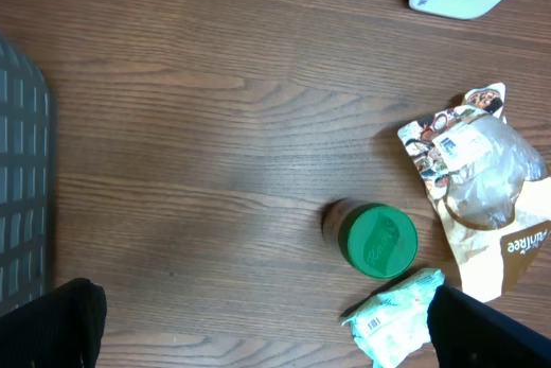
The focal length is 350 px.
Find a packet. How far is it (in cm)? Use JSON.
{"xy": [492, 189], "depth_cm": 35.9}
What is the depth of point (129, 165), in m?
0.363
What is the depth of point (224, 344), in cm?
37.7
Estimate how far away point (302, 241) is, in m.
0.382
